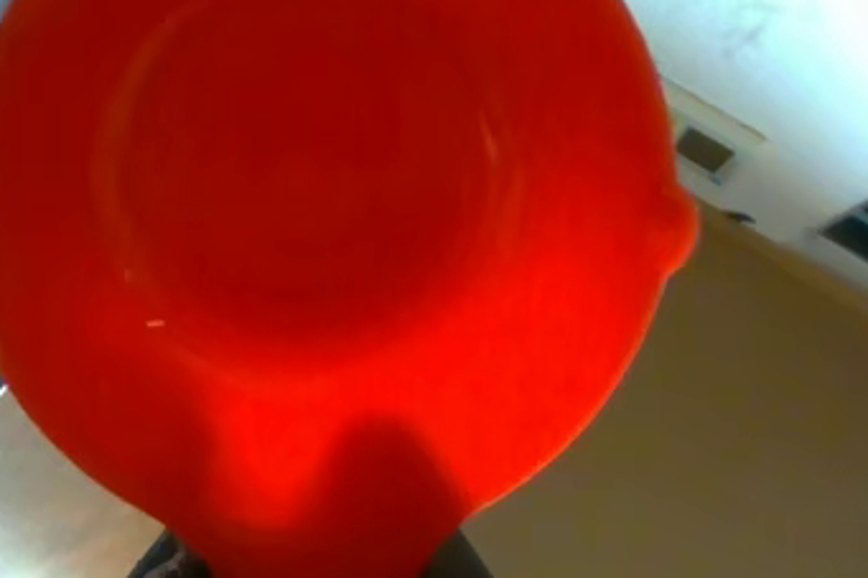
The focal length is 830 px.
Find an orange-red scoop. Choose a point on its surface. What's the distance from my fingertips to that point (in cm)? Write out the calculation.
Where the fingertips would meet: pixel (321, 531), depth: about 9.5 cm
Orange-red scoop: pixel (314, 220), depth: about 8.8 cm
Ahead = object depth - fingertip depth = 8.8 - 9.5 = -0.7 cm
Right of the fingertips: about -0.1 cm
Down from the fingertips: about -3.6 cm
Distance = sqrt(ahead^2 + right^2 + down^2) = sqrt((-0.7)^2 + (-0.1)^2 + (-3.6)^2) = 3.7 cm
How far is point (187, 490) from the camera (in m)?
0.082
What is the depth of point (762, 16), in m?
0.637
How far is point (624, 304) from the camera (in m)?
0.084
